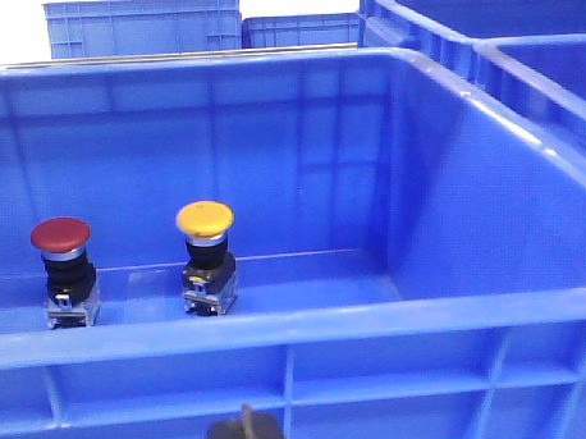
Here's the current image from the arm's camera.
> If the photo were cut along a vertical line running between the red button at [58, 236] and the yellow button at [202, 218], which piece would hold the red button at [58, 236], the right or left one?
left
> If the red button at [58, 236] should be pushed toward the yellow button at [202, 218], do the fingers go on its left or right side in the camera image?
left
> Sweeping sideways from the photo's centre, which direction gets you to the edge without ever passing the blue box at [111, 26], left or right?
right
